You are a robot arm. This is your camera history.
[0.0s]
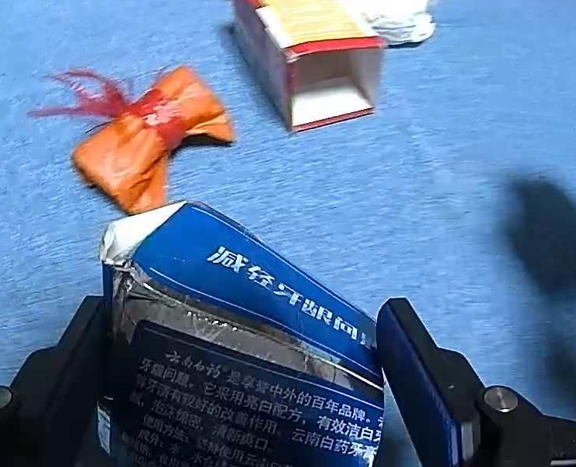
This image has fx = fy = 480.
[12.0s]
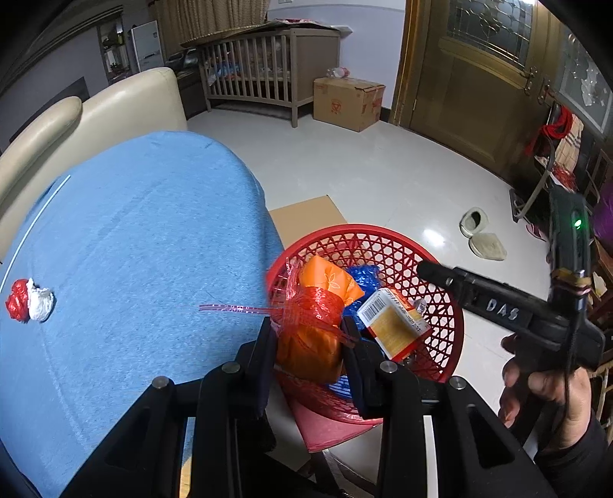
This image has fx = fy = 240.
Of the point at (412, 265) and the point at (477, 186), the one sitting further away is the point at (477, 186).
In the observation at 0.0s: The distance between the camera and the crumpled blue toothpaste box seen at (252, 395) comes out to 10.1 centimetres.
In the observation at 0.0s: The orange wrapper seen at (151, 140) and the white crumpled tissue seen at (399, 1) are 16.0 centimetres apart.
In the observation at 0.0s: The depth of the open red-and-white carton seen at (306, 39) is 19.0 centimetres.
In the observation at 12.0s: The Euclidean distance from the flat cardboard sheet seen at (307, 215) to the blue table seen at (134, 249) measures 34.1 centimetres.
